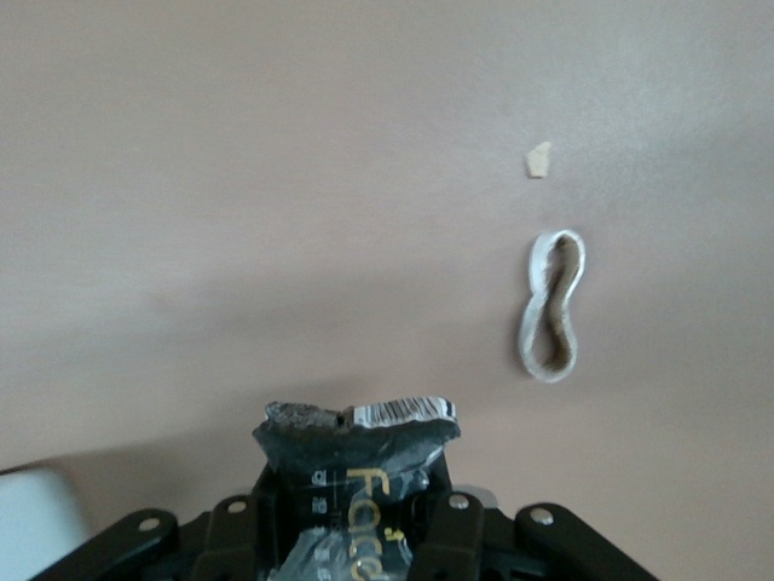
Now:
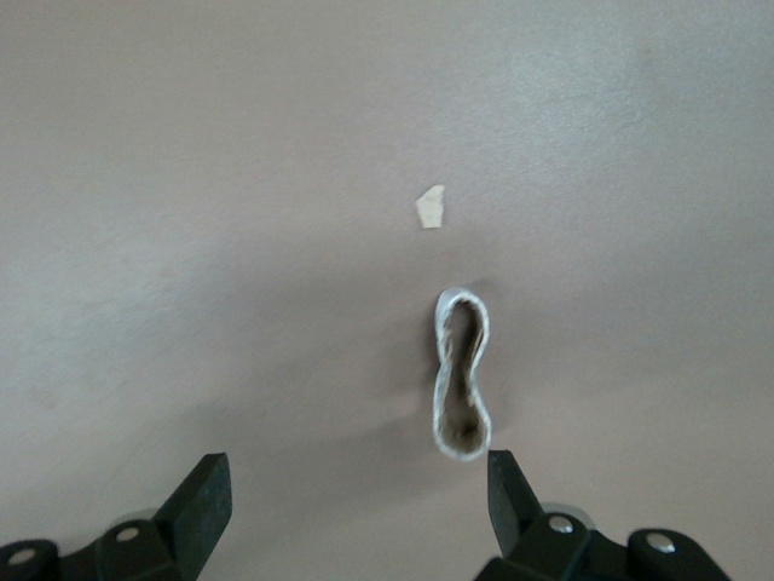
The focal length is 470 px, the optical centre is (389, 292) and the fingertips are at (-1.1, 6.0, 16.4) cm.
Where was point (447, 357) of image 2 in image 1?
[544, 287]
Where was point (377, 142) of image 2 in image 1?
[499, 100]
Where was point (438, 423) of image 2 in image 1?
[530, 345]
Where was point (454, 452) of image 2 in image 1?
[540, 373]
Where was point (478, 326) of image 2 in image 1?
[574, 261]
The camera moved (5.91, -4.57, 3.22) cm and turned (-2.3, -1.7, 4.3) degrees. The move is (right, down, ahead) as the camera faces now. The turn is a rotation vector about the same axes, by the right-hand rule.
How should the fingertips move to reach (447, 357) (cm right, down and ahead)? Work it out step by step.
Match in image 1: (544, 287)
Lens distortion: small
Without the rotation = (544, 287) rotated by (2.3, 1.7, -4.3) degrees = (558, 256)
Shift in x = 558 − 447 = 111 px
Pixels from centre = 558 − 389 = 169 px
Depth = (focal length × move right − pixels from centre × move ahead) ÷ shift = (470 × 5.91 − 169 × 3.22) ÷ 111 = (2777.7 − 544.18) ÷ 111 = 2233.52 ÷ 111 = 20.1 cm
Right of the camera = (x − centre x) × depth ÷ focal length = (447 − 389) × 20.1 ÷ 470 = 2.5 cm
Down from the camera = (y − centre y) × depth ÷ focal length = (357 − 292) × 20.1 ÷ 470 = 2.8 cm
Offset = (right, down, depth) − fingertips = (2.5, 2.8, 20.1) − (-1.1, 6.0, 16.4) = (3.6, -3.2, 3.7) cm
Would closing now pinch that exact spot? no
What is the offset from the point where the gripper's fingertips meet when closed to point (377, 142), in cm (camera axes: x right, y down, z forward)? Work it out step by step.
Match in image 1: (499, 100)
Lens distortion: small
Without the rotation = (499, 100) rotated by (2.3, 1.7, -4.3) degrees = (500, 68)
Shift in x = 500 − 377 = 123 px
Pixels from centre = 500 − 389 = 111 px
Depth = (focal length × move right − pixels from centre × move ahead) ÷ shift = (470 × 5.91 − 111 × 3.22) ÷ 123 = (2777.7 − 357.42) ÷ 123 = 2420.28 ÷ 123 = 19.7 cm
Right of the camera = (x − centre x) × depth ÷ focal length = (377 − 389) × 19.7 ÷ 470 = -0.5 cm
Down from the camera = (y − centre y) × depth ÷ focal length = (142 − 292) × 19.7 ÷ 470 = -6.3 cm
Offset = (right, down, depth) − fingertips = (-0.5, -6.3, 19.7) − (-1.1, 6.0, 16.4) = (0.6, -12.3, 3.3) cm
Would closing now pinch that exact spot? no
